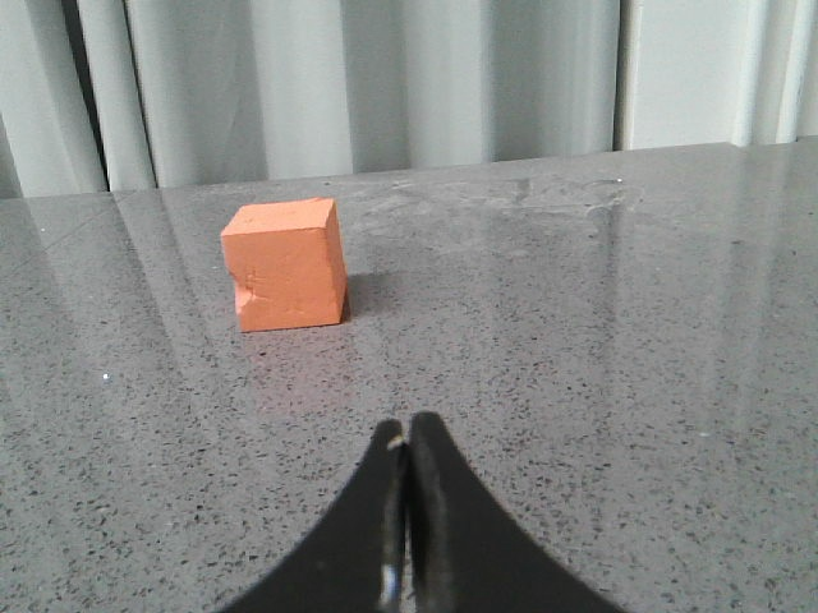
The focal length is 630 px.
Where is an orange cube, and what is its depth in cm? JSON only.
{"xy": [283, 245], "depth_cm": 35.2}
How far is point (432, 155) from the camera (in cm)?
72.2
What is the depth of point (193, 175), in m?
0.737
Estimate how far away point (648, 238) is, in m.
0.462
